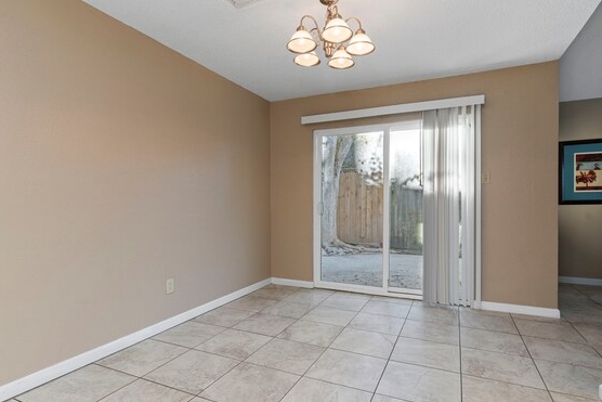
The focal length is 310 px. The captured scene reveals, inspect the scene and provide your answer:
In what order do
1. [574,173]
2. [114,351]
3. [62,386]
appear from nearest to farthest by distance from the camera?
[62,386] → [114,351] → [574,173]

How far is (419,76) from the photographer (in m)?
3.52

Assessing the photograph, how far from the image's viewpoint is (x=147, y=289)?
2.66 meters

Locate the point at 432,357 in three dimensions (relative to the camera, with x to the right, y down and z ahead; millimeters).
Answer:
(973, 1156, 2298)

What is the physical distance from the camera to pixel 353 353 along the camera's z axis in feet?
7.72

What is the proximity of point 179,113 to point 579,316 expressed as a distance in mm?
4394

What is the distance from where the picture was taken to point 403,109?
3617 mm

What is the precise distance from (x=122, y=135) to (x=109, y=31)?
771mm

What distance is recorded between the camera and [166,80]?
2864 mm

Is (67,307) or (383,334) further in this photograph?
(383,334)

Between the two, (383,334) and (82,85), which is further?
(383,334)

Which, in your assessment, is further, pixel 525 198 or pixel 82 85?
pixel 525 198

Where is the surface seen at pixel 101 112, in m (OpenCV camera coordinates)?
(-1.47, -0.65, 2.34)

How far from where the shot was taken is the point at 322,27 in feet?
8.58

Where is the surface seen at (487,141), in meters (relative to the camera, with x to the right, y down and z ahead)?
(1.97, -0.63, 3.35)

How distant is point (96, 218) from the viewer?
7.50 feet

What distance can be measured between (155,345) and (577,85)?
5.13 meters

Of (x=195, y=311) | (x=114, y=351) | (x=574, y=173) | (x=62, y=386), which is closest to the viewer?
(x=62, y=386)

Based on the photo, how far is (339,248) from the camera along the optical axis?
13.7 feet

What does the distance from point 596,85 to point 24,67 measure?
17.6 ft

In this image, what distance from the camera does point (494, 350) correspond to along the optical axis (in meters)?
2.40

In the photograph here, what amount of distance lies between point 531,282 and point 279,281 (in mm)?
2919

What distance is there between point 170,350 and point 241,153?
229cm
